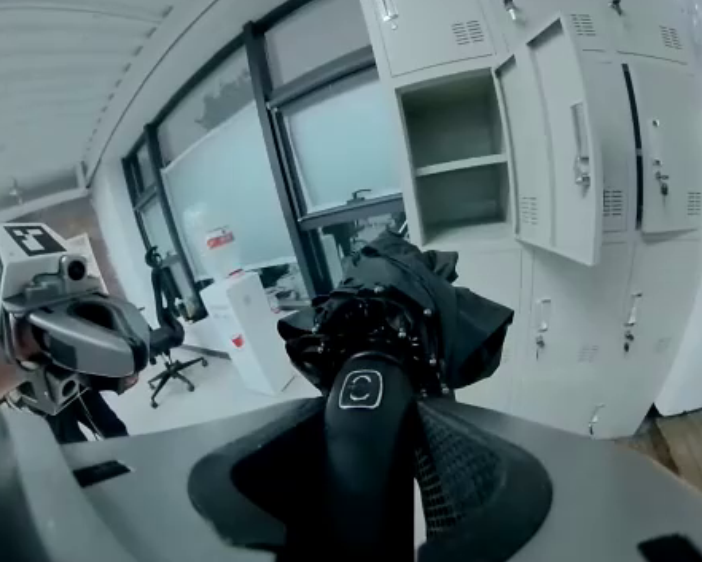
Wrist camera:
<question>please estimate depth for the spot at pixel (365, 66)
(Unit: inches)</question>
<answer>41.7 inches</answer>
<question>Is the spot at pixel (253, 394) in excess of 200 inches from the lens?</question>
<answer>nope</answer>
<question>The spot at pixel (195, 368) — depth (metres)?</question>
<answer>2.238 metres</answer>
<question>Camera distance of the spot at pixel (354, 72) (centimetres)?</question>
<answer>112.0 centimetres</answer>
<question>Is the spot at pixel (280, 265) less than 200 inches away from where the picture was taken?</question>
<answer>yep</answer>
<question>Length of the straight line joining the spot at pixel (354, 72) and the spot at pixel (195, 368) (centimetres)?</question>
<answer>288.3 centimetres</answer>
